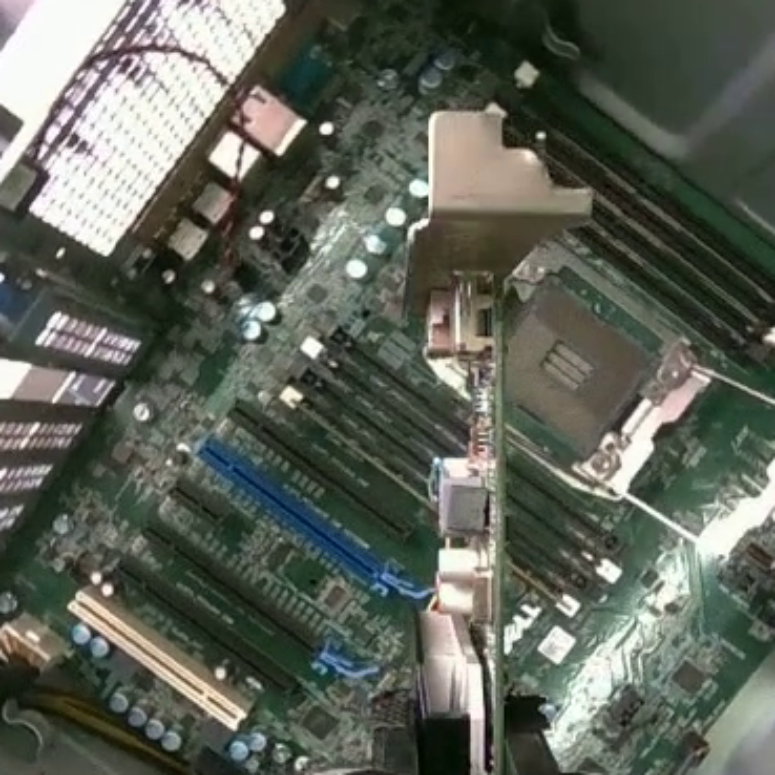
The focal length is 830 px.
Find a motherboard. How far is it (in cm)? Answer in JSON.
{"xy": [227, 555], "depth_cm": 34.8}
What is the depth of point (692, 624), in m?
0.348
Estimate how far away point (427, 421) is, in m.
0.344
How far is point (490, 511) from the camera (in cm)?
14.5
